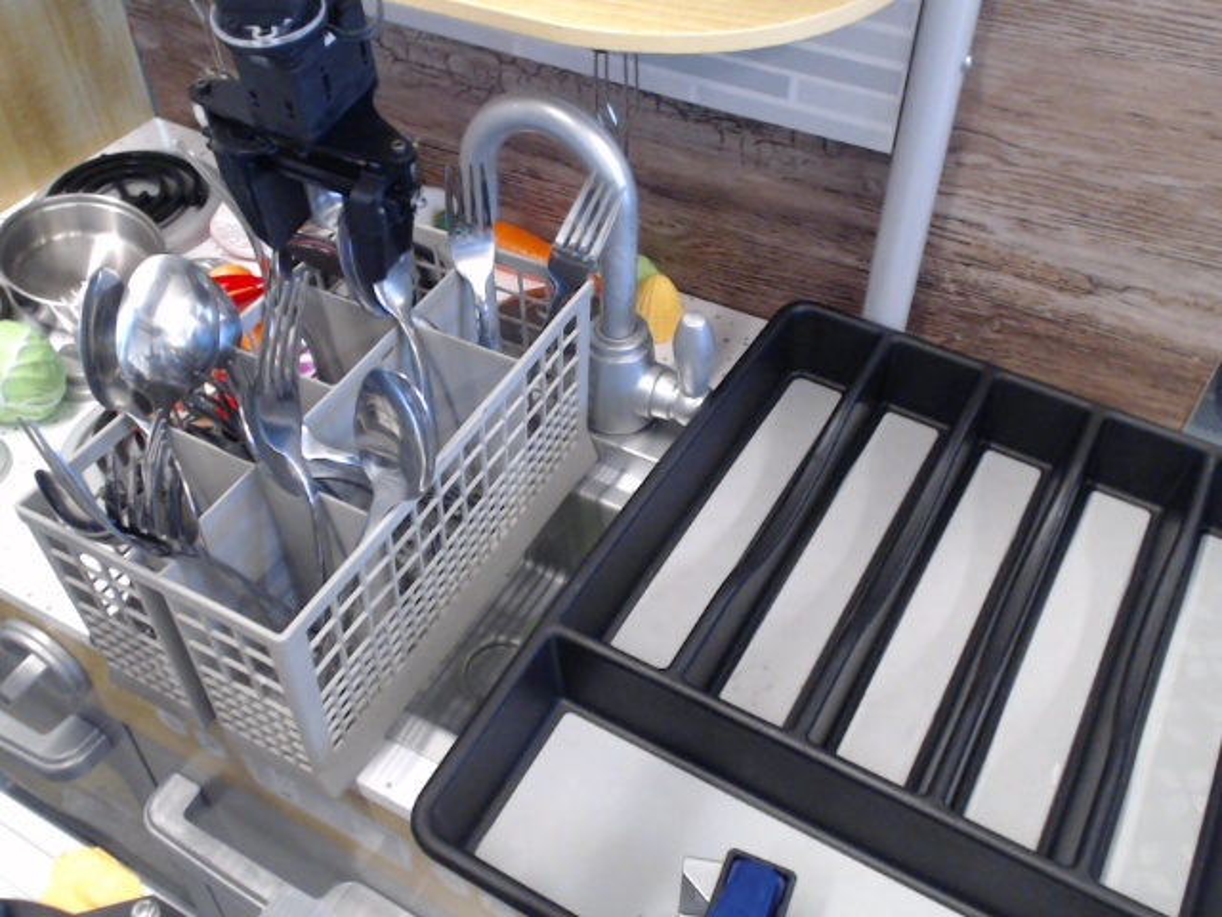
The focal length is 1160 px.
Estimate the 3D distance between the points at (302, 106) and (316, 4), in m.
0.035
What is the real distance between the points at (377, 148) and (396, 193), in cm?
1.9
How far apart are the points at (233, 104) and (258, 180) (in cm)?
3.4
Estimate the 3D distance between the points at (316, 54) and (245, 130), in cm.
6.2
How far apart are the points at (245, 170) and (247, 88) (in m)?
0.045
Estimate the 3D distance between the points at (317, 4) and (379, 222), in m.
0.081
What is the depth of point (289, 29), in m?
0.405
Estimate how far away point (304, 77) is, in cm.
41.9
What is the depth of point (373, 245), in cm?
46.2
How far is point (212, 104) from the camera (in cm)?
45.5
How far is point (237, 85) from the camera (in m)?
0.462
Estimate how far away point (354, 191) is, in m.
0.445
